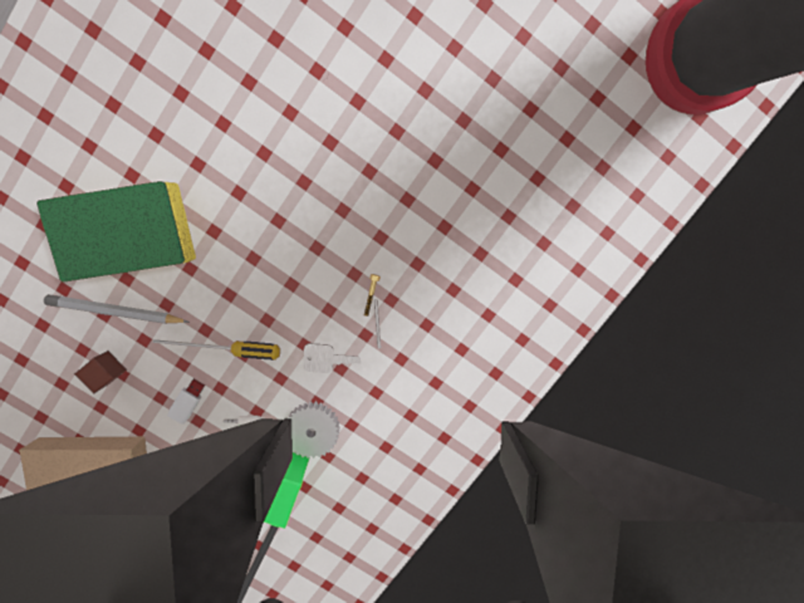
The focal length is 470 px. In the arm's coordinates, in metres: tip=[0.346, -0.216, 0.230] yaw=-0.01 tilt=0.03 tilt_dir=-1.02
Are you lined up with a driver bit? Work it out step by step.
Driver bit: at (377, 324)
Going straight down, the gripper lands at: (392, 285)
Error right in the picture ≈ -0.013 m
Error up in the picture ≈ -0.034 m
Picture right, in the arm's axes = (cos(yaw), sin(yaw)) = (cos(-0.01), sin(-0.01)) = (1.000, -0.010)
Picture up, in the arm's axes = (-sin(yaw), cos(yaw)) = (0.010, 1.000)
Move = error right × picture right + error up × picture up = -0.013 × (1.000, -0.010) + (-0.034) × (0.010, 1.000) = (-0.013, -0.034) m
Target = tip + move = (0.346, -0.216) + (-0.013, -0.034) = (0.333, -0.250) m
Distance to move = √((-0.013)² + (-0.034)²) = 0.036 m
Lined up (within 0.02 m)? 0.036 ≥ 0.02, so no
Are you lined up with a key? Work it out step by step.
Key: at (324, 358)
Going straight down, the gripper lands at: (392, 285)
Error right in the picture ≈ -0.059 m
Error up in the picture ≈ -0.066 m
Picture right, in the arm's axes = (cos(yaw), sin(yaw)) = (cos(-0.01), sin(-0.01)) = (1.000, -0.010)
Picture up, in the arm's axes = (-sin(yaw), cos(yaw)) = (0.010, 1.000)
Move = error right × picture right + error up × picture up = -0.059 × (1.000, -0.010) + (-0.066) × (0.010, 1.000) = (-0.060, -0.065) m
Target = tip + move = (0.346, -0.216) + (-0.060, -0.065) = (0.286, -0.281) m
Distance to move = √((-0.060)² + (-0.065)²) = 0.088 m
Lined up (within 0.02 m)? 0.088 ≥ 0.02, so no
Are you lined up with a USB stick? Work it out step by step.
USB stick: at (186, 402)
Going straight down, the gripper lands at: (392, 285)
Error right in the picture ≈ -0.179 m
Error up in the picture ≈ -0.104 m
Picture right, in the arm's axes = (cos(yaw), sin(yaw)) = (cos(-0.01), sin(-0.01)) = (1.000, -0.010)
Picture up, in the arm's axes = (-sin(yaw), cos(yaw)) = (0.010, 1.000)
Move = error right × picture right + error up × picture up = -0.179 × (1.000, -0.010) + (-0.104) × (0.010, 1.000) = (-0.180, -0.102) m
Target = tip + move = (0.346, -0.216) + (-0.180, -0.102) = (0.166, -0.318) m
Distance to move = √((-0.180)² + (-0.102)²) = 0.207 m
Lined up (within 0.02 m)? 0.207 ≥ 0.02, so no
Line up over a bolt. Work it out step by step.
Bolt: at (371, 293)
Going straight down, the gripper lands at: (392, 285)
Error right in the picture ≈ -0.018 m
Error up in the picture ≈ -0.006 m
Picture right, in the arm's axes = (cos(yaw), sin(yaw)) = (cos(-0.01), sin(-0.01)) = (1.000, -0.010)
Picture up, in the arm's axes = (-sin(yaw), cos(yaw)) = (0.010, 1.000)
Move = error right × picture right + error up × picture up = -0.018 × (1.000, -0.010) + (-0.006) × (0.010, 1.000) = (-0.018, -0.006) m
Target = tip + move = (0.346, -0.216) + (-0.018, -0.006) = (0.328, -0.222) m
Distance to move = √((-0.018)² + (-0.006)²) = 0.019 m
Lined up to begin with (within 0.02 m)? 0.019 < 0.02, so yes
